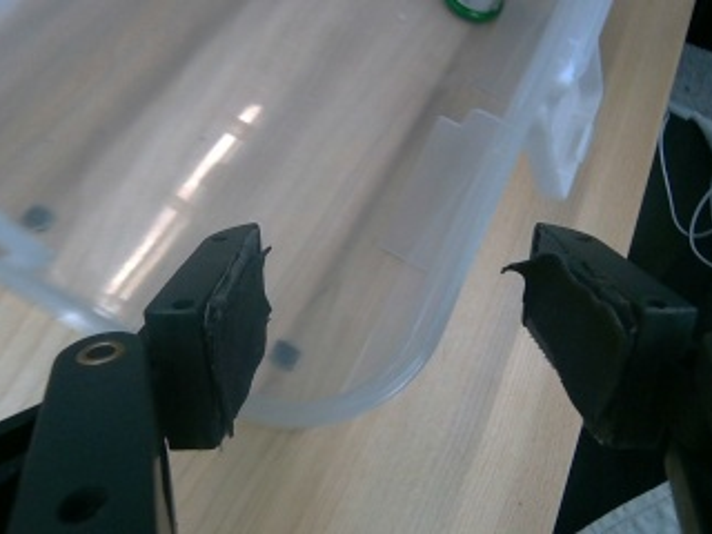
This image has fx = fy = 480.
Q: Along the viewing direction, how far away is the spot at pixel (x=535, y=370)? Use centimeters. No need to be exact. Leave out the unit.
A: 22
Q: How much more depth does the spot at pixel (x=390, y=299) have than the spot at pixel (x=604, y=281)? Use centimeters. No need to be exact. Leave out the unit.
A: 13
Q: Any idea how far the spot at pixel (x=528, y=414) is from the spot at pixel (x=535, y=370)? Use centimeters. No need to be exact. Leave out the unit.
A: 2
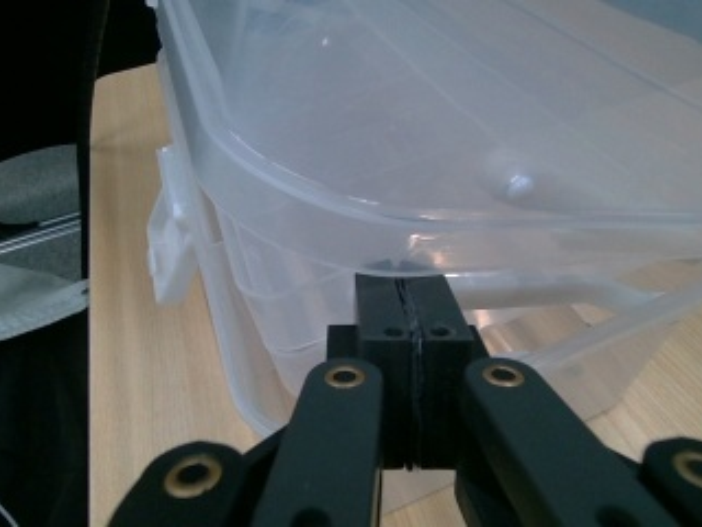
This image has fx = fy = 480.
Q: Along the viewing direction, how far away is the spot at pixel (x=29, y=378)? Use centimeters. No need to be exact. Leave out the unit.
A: 34
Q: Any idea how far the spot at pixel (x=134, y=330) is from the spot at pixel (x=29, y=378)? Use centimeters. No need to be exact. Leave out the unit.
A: 11
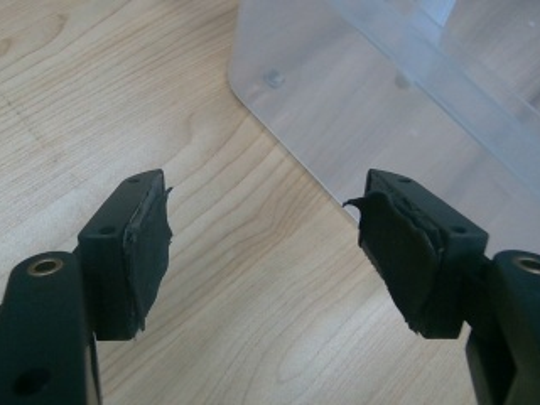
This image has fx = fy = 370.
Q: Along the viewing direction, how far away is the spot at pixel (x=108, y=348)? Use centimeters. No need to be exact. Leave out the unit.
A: 15
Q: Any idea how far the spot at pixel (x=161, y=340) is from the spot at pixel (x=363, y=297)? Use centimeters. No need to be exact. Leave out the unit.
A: 10
